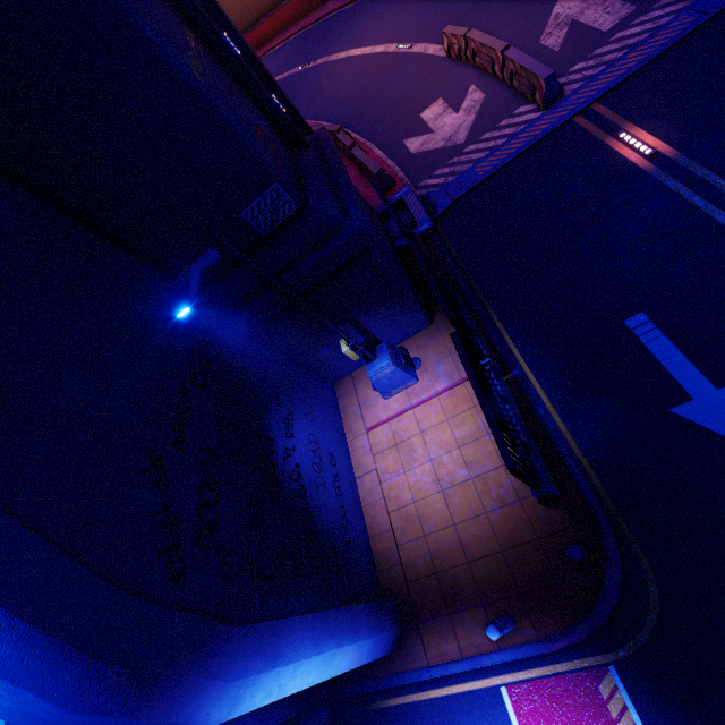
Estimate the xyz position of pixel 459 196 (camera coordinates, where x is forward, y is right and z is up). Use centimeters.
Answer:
(1120, 299, 513)

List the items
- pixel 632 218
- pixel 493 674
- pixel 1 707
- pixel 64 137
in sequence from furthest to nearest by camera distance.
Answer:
1. pixel 632 218
2. pixel 493 674
3. pixel 64 137
4. pixel 1 707

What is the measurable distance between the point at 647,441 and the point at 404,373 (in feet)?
15.9

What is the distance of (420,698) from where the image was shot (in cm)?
673

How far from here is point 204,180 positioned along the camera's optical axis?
19.7 feet

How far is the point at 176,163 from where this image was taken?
5711mm

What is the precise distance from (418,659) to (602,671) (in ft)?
9.94

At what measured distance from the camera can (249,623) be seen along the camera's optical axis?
4625mm

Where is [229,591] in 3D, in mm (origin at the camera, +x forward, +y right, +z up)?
(4941, -1814, -3127)

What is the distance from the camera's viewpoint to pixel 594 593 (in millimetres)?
5840

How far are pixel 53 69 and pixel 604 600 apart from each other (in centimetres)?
1081

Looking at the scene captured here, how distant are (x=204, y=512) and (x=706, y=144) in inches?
479

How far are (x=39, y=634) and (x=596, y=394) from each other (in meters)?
8.52

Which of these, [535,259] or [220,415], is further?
[535,259]

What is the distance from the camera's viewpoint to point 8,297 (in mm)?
4480

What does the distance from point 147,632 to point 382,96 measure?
19.8m

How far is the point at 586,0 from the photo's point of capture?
11641 millimetres

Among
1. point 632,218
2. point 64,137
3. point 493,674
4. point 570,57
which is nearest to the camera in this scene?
point 64,137

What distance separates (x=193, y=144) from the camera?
5.56m

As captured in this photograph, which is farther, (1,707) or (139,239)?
(139,239)

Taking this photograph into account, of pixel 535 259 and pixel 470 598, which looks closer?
pixel 470 598

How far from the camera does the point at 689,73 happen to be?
8688 mm

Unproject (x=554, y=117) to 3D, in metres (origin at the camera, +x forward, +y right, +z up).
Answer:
(10.35, 5.48, 7.00)
